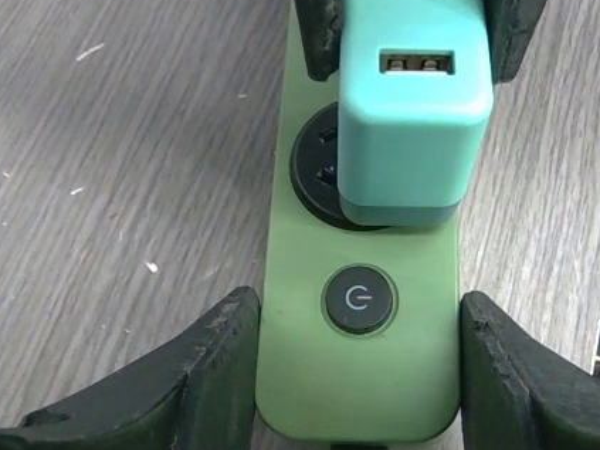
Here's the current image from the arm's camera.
1. Of the two sideways gaps around the teal USB charger plug, is the gap to the left border the smaller one?
no
2. Viewing this photo on a small screen that starts at the top and scrolls down, which of the teal USB charger plug or the round black button at (358, 300) comes into view last?
the round black button
3. After a quarter turn clockwise of the image, which of the teal USB charger plug or the round black button at (358, 300) lies closer to the right edge?
the teal USB charger plug
